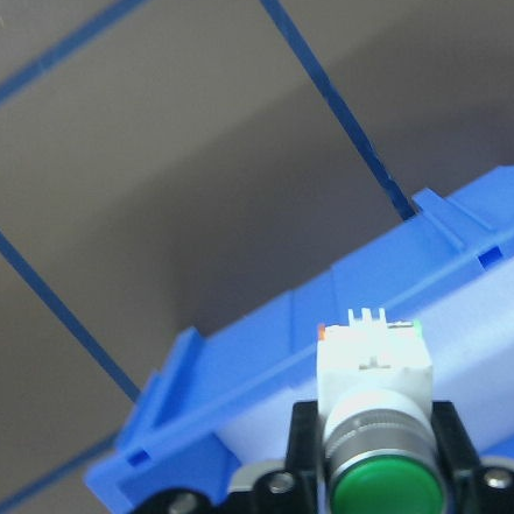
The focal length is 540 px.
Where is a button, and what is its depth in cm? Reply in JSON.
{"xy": [378, 420], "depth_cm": 13.3}
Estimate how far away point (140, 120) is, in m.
0.350
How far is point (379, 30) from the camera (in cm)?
34.6
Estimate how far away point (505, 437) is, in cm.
40.5
